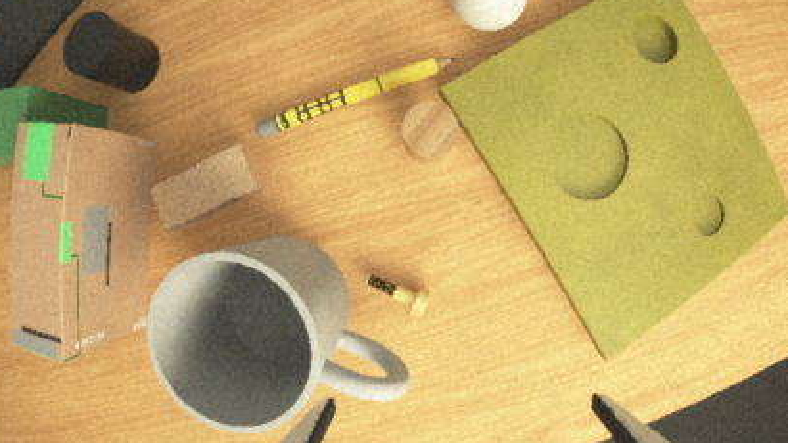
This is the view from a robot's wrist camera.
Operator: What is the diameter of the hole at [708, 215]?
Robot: 2.3cm.
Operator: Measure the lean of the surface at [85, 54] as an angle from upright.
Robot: 90°.
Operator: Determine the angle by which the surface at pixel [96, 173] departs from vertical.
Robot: 0°.
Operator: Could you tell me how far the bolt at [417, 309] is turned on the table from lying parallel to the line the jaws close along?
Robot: 25°.
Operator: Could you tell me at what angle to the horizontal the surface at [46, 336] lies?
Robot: 0°.
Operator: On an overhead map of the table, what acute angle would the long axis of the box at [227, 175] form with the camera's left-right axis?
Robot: 23°.
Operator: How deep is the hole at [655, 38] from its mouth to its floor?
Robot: 0.8cm.
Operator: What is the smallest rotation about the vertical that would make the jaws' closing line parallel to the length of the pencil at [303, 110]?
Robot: 20°.
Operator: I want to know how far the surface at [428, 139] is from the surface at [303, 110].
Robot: 7.5cm.
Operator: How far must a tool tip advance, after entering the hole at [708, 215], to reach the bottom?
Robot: 0.3cm.
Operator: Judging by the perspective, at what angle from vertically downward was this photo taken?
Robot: 4°.
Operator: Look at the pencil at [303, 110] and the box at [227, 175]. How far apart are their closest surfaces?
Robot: 0.9cm.
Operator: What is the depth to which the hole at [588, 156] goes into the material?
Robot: 0.5cm.
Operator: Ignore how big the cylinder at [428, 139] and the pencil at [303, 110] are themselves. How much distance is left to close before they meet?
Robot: 2.0cm.
